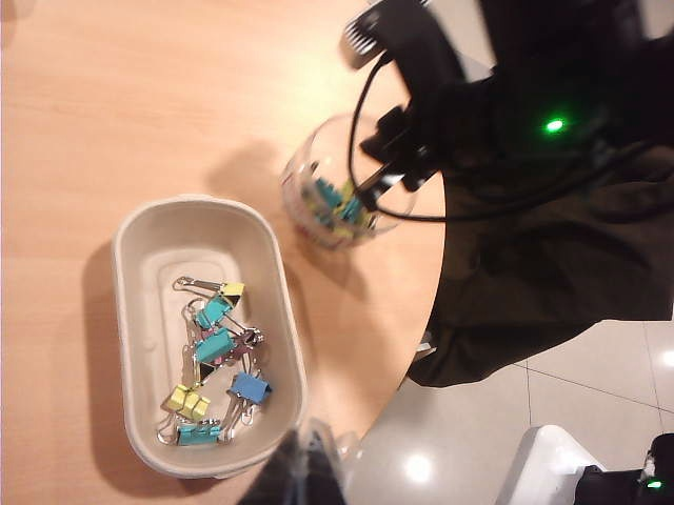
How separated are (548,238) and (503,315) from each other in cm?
14.3

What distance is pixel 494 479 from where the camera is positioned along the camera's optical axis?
1392mm

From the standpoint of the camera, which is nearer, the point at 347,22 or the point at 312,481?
the point at 312,481

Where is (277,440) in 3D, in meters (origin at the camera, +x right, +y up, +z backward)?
(-0.045, -0.122, -0.313)

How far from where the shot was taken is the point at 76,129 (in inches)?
15.09

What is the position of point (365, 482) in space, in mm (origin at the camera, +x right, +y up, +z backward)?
(51, -584, -1226)

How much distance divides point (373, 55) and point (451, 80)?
55mm

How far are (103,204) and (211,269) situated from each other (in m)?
0.094

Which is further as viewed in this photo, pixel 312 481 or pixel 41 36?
pixel 41 36

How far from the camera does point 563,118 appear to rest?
0.248m

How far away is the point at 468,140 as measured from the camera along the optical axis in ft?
0.986

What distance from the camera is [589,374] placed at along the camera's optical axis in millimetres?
1723

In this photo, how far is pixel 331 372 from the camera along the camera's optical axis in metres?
0.398

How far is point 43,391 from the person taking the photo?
30.7 centimetres

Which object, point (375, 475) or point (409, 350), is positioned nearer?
point (409, 350)

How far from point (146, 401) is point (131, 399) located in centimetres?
3.2

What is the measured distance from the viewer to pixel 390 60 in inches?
12.64
